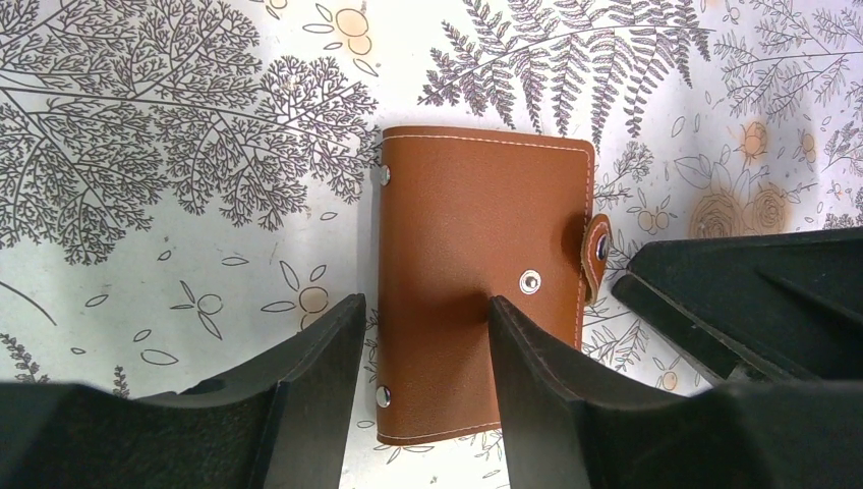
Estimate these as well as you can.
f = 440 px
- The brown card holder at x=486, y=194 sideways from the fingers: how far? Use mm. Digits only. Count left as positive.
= -20
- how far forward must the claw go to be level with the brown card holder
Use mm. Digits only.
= 29
